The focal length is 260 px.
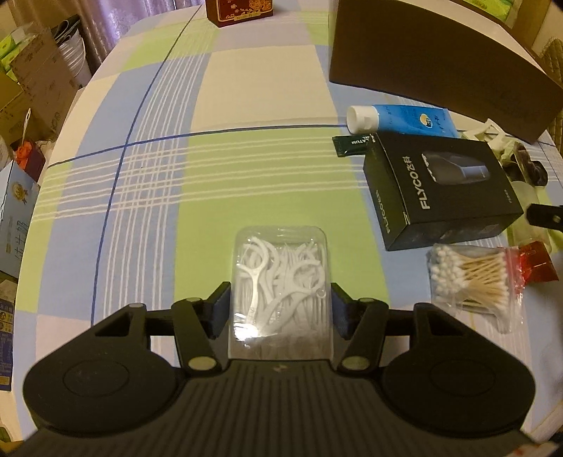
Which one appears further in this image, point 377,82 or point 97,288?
point 377,82

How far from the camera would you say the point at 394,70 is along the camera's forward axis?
232mm

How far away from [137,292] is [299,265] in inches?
4.75

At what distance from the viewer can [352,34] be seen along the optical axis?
8.06 inches

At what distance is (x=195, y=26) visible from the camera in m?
0.36

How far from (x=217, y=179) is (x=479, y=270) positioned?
219 mm

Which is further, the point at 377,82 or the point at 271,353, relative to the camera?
the point at 377,82

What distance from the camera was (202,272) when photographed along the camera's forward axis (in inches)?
6.89

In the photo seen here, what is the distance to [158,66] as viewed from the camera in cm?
29.5

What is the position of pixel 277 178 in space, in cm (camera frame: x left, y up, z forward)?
(0.2, 3.8, 21.1)

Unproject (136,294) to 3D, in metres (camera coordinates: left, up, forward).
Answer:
(0.104, -0.051, 0.166)

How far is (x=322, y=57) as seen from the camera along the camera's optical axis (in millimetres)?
296

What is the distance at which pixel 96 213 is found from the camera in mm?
196

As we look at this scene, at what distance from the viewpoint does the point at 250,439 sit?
0.121ft

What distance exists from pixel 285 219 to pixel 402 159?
3.78 inches

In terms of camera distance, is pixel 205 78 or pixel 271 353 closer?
pixel 271 353

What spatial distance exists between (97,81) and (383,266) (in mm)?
455

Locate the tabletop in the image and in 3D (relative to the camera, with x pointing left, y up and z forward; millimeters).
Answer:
(211, 183), at (56, 34, 209)
